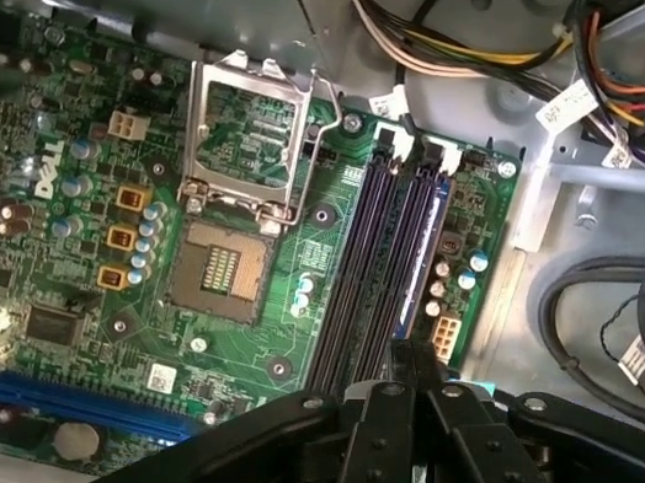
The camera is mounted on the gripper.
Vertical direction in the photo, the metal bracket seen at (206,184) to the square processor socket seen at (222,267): down.
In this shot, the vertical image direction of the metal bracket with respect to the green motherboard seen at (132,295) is up.
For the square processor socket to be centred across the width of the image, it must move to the right.
